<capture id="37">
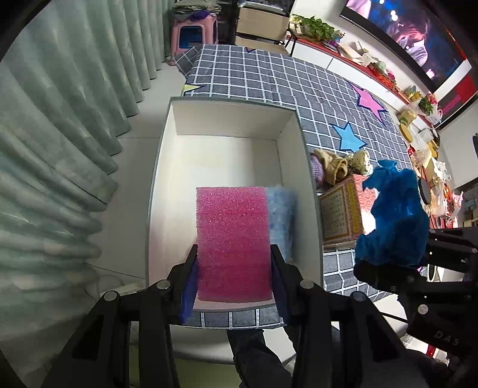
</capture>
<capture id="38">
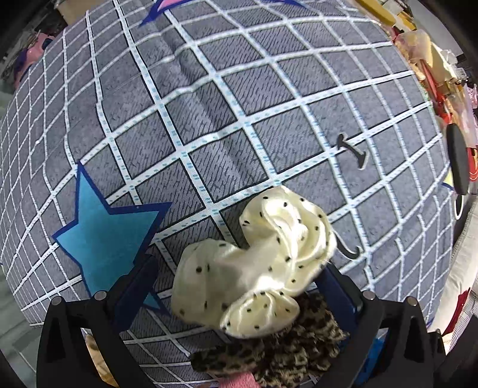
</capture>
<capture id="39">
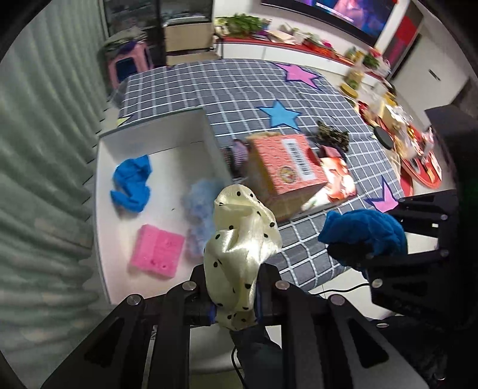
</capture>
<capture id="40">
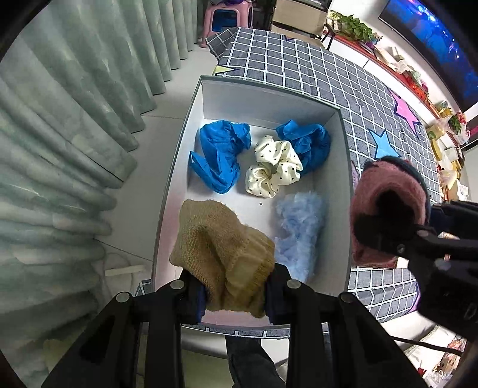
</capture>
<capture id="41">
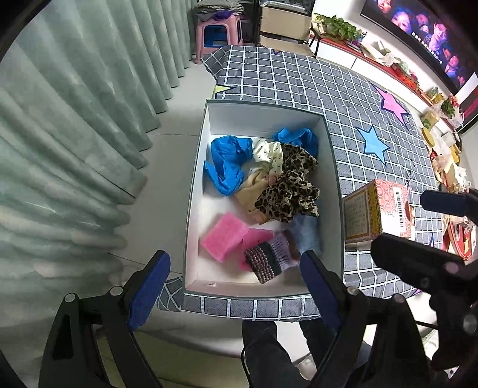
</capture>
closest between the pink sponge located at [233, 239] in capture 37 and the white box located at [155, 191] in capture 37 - The pink sponge.
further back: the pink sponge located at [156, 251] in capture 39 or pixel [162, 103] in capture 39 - Pixel [162, 103] in capture 39.
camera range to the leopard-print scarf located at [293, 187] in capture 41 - 21.9 centimetres.
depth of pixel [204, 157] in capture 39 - 35.9 centimetres.
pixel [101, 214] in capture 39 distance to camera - 21.4 centimetres.
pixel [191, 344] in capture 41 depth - 66.3 centimetres.
